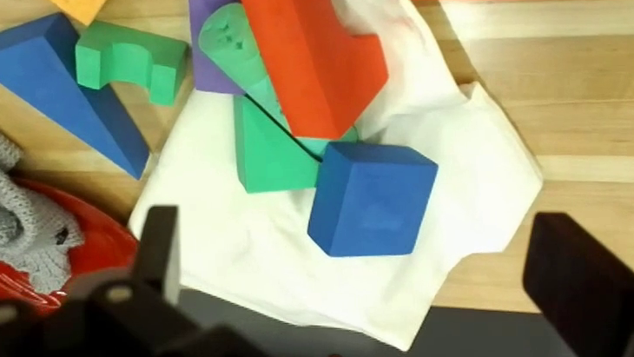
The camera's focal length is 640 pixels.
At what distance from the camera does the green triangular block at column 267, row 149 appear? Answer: 0.468m
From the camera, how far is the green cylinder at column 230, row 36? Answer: 0.381m
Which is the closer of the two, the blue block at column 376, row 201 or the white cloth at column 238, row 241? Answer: the blue block
